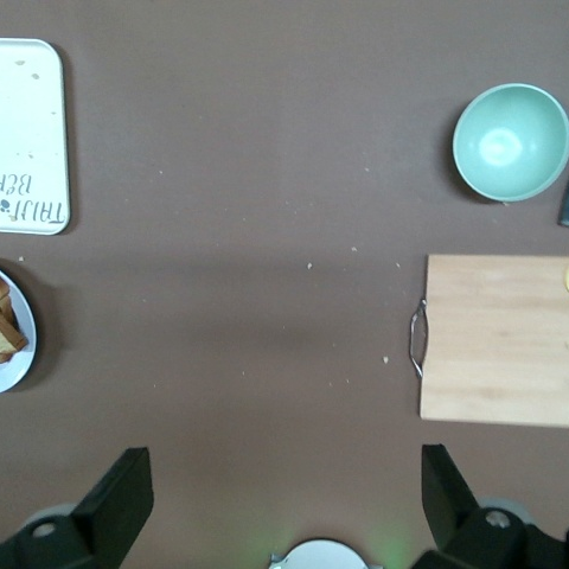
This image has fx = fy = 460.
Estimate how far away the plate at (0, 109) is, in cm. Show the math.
Physical size ≈ 27.1 cm
Edge pixels: (2, 38), (2, 231)
Size in pixels = 231 - 38 = 193 px
Distance = focal length * physical size / size in pixels = 460 * 27.1 / 193 = 64.6 cm
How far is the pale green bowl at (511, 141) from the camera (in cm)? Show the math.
Physical size ≈ 13.9 cm
Edge pixels: (512, 83), (512, 200)
Size in pixels = 200 - 83 = 117 px
Distance = focal length * physical size / size in pixels = 460 * 13.9 / 117 = 54.6 cm
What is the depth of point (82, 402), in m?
0.730
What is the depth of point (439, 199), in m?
0.612
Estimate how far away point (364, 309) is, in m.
0.651
